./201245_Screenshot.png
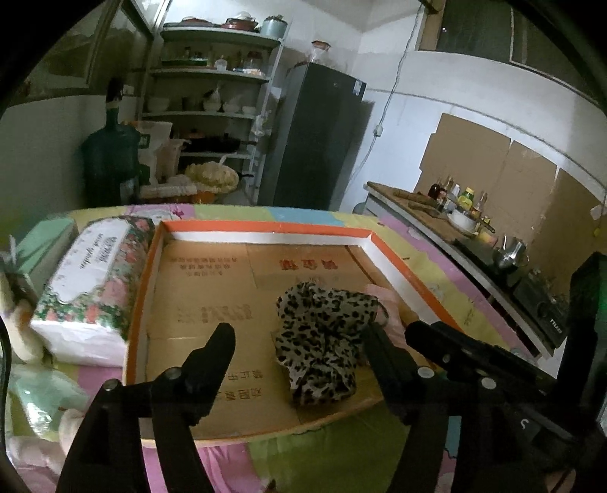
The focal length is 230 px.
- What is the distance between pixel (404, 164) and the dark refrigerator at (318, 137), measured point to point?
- distance from pixel (404, 164) to the dark refrigerator at (318, 137) is roughly 72.5 centimetres
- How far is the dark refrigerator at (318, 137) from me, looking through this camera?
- Seen from the camera, the dark refrigerator at (318, 137) lies at a depth of 169.7 centimetres.
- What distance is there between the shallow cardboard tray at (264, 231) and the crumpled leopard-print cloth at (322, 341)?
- A straight line from the shallow cardboard tray at (264, 231) to the crumpled leopard-print cloth at (322, 341) would be 16.6 centimetres long.
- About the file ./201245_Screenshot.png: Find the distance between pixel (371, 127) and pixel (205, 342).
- A string stretched from pixel (371, 127) to pixel (205, 342) would measure 217.3 centimetres.
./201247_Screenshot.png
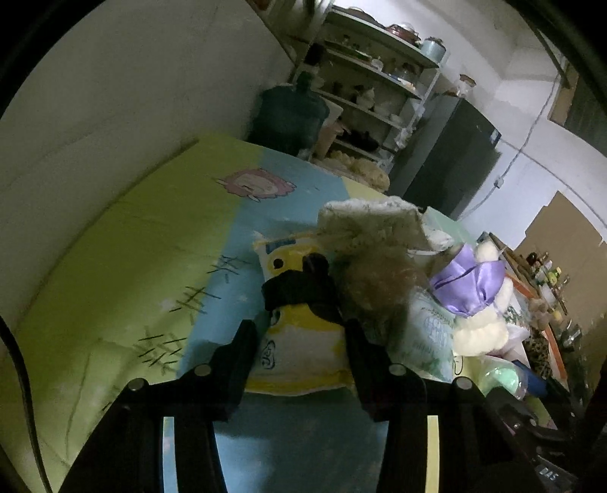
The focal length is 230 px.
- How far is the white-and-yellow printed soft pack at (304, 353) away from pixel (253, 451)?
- Between the white-and-yellow printed soft pack at (304, 353) and pixel (253, 451), the distance is 5.6 centimetres.
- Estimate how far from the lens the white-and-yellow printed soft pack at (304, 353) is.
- The depth of the white-and-yellow printed soft pack at (304, 353) is 9.8 centimetres.
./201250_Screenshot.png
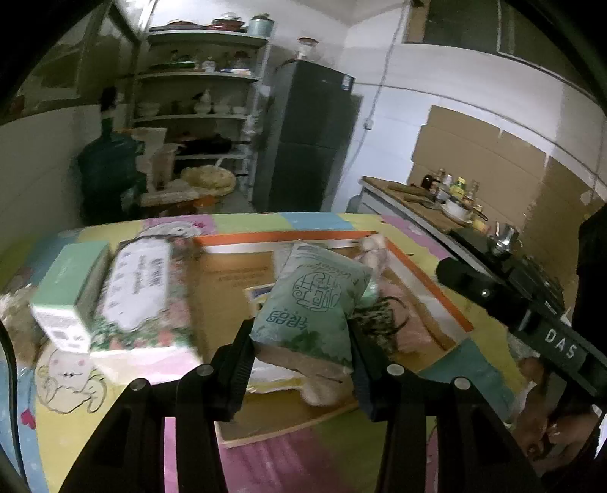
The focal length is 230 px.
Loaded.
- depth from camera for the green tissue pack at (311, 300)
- The distance between the lens and the green tissue pack at (311, 300) is 11.3 centimetres.
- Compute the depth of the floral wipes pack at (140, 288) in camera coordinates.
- The floral wipes pack at (140, 288) appears at a camera distance of 14.7 centimetres.
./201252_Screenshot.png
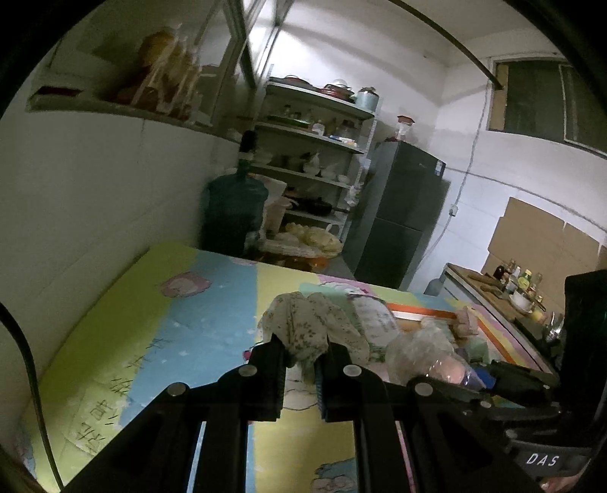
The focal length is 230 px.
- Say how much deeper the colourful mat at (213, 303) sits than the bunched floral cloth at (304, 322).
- From the viewpoint, the colourful mat at (213, 303) is farther than the bunched floral cloth at (304, 322) by approximately 22.1 centimetres.
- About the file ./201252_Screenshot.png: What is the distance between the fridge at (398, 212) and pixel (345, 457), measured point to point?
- The distance separating the fridge at (398, 212) and pixel (345, 457) is roughly 204.3 centimetres.
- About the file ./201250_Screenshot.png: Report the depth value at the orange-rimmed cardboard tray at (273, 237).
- The orange-rimmed cardboard tray at (273, 237) is at a depth of 30.3 centimetres.
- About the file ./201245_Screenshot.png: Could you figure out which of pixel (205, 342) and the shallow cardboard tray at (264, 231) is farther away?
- Out of pixel (205, 342) and the shallow cardboard tray at (264, 231), the one further from the camera is the shallow cardboard tray at (264, 231).
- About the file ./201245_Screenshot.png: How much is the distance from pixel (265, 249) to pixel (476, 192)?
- The direct distance between pixel (265, 249) and pixel (476, 192) works out to 139.2 centimetres.
